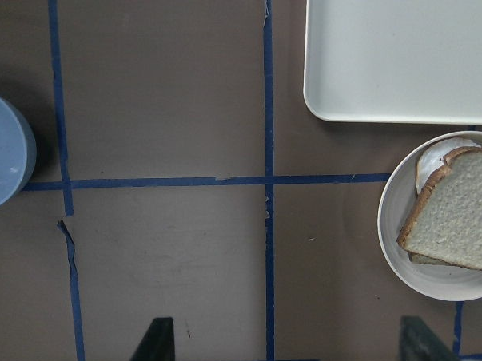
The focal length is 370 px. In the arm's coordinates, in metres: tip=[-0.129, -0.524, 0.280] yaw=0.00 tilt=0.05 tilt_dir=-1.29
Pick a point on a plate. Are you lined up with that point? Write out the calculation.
Plate: pixel (441, 283)
Going straight down, the gripper lands at: (261, 204)
Gap right in the picture ≈ 0.222 m
Gap up in the picture ≈ -0.101 m
Picture right, in the arm's axes = (cos(yaw), sin(yaw)) = (cos(0.00), sin(0.00)) = (1.000, 0.000)
Picture up, in the arm's axes = (-sin(yaw), cos(yaw)) = (0.000, 1.000)
Move = gap right · picture right + gap up · picture up = 0.222 · (1.000, 0.000) + (-0.101) · (0.000, 1.000) = (0.222, -0.101) m
New position = tip + move = (-0.129, -0.524) + (0.222, -0.101) = (0.093, -0.625) m
Distance to move = √(0.222² + (-0.101)²) = 0.244 m
Lined up (within 0.02 m)? 0.244 ≥ 0.02, so no
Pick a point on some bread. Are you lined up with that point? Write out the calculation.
Bread: pixel (457, 220)
Going straight down, the gripper lands at: (261, 204)
Gap right in the picture ≈ 0.220 m
Gap up in the picture ≈ -0.015 m
Picture right, in the arm's axes = (cos(yaw), sin(yaw)) = (cos(0.00), sin(0.00)) = (1.000, 0.000)
Picture up, in the arm's axes = (-sin(yaw), cos(yaw)) = (0.000, 1.000)
Move = gap right · picture right + gap up · picture up = 0.220 · (1.000, 0.000) + (-0.015) · (0.000, 1.000) = (0.220, -0.015) m
New position = tip + move = (-0.129, -0.524) + (0.220, -0.015) = (0.091, -0.539) m
Distance to move = √(0.220² + (-0.015)²) = 0.221 m
Lined up (within 0.02 m)? 0.221 ≥ 0.02, so no
